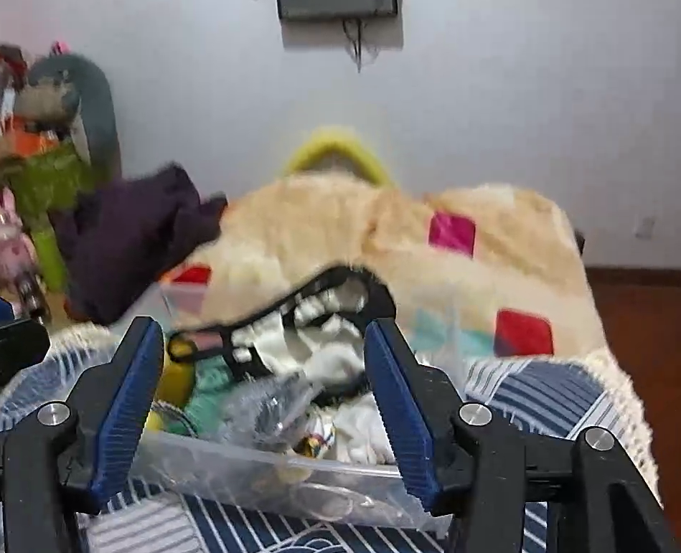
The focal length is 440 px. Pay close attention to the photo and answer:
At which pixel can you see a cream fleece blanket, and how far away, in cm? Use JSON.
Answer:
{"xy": [418, 234], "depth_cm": 75.6}

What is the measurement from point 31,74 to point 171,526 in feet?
6.430

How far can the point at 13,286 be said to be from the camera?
0.912 meters

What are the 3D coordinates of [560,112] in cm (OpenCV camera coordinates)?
(79.9, -53.7, 134.9)

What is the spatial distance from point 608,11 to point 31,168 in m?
2.113

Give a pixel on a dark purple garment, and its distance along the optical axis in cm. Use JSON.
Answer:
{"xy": [138, 219], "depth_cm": 73.1}

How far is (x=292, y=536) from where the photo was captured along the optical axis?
24.0cm

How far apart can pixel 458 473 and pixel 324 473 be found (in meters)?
0.152

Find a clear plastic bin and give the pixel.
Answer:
(274,470)

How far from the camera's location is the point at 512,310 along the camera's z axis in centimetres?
60.4

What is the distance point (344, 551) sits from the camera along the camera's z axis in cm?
22.9

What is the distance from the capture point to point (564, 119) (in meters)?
1.360

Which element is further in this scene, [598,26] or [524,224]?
[598,26]

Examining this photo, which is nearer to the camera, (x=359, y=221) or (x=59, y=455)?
(x=59, y=455)

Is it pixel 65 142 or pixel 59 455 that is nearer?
pixel 59 455

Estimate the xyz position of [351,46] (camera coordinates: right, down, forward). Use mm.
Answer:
(61, -761, 1351)

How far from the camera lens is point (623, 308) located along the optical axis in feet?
4.982

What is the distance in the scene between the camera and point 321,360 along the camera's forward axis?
0.964 feet

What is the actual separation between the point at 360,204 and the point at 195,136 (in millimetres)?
1057

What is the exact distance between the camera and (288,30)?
1.346m
